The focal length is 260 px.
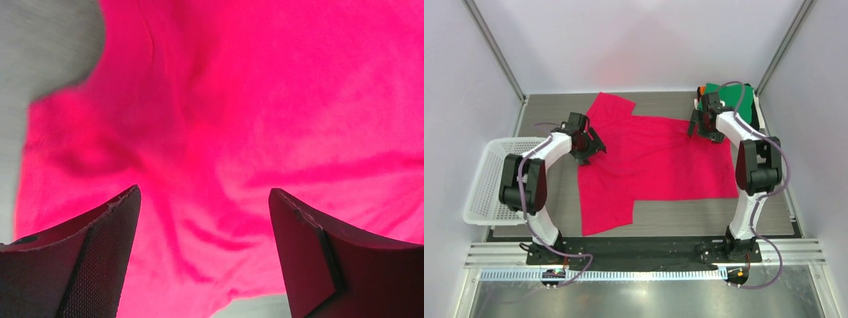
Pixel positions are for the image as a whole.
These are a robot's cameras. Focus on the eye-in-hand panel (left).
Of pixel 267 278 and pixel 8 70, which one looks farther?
pixel 267 278

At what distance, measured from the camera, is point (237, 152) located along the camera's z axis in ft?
0.63

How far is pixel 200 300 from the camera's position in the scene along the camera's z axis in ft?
0.98

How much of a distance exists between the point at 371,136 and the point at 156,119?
20.6 centimetres

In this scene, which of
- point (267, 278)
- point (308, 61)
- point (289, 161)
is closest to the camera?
point (308, 61)

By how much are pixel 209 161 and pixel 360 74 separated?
0.13 m

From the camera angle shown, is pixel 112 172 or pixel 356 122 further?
pixel 356 122

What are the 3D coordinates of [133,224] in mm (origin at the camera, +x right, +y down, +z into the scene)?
(-41, 33, 134)

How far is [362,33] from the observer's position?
6.93 inches

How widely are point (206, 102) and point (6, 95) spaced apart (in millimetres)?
102

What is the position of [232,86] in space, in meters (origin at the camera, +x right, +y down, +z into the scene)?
(0.013, -0.046, 0.162)

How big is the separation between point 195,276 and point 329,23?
0.808ft

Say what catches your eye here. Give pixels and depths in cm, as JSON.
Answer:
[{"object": "pink cloth", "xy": [252, 119], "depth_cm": 18.0}]

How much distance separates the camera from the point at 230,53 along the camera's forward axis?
15.0 centimetres

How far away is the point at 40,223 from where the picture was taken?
0.531 ft

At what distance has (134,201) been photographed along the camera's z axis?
0.442 feet

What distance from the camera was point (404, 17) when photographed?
18.2cm

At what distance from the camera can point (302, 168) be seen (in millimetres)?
230
